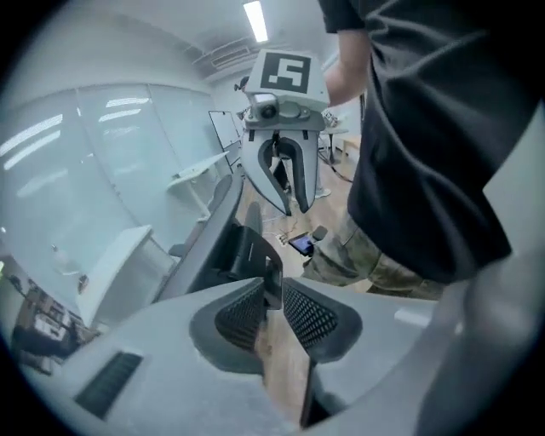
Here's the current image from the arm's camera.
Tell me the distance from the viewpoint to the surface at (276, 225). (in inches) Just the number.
60
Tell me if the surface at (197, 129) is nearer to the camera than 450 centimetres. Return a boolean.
True
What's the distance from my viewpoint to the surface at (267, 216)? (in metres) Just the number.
1.67
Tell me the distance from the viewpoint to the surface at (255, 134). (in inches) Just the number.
5
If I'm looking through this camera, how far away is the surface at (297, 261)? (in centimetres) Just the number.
112
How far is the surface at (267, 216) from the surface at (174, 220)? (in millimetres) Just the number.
1314
